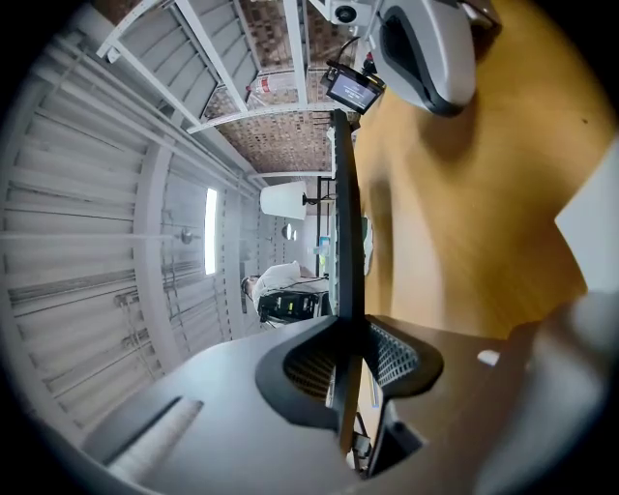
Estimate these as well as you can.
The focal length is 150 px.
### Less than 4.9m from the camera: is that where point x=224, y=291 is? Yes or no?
Yes

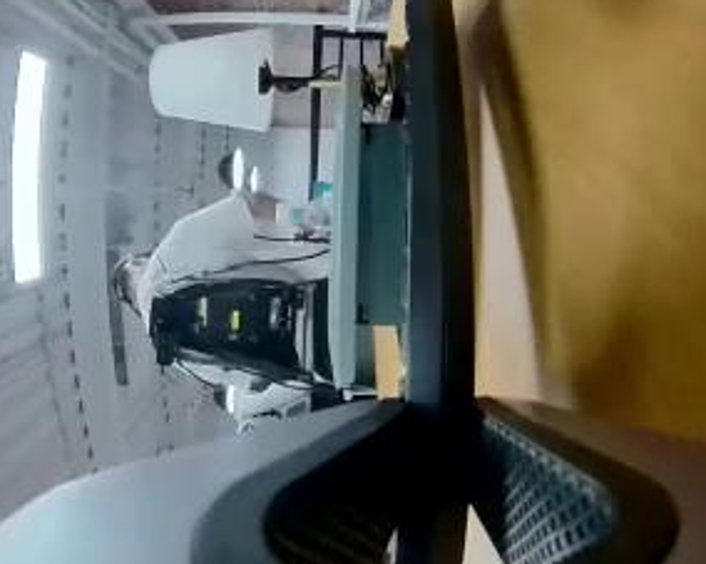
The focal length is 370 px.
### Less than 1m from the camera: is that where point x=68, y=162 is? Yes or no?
No

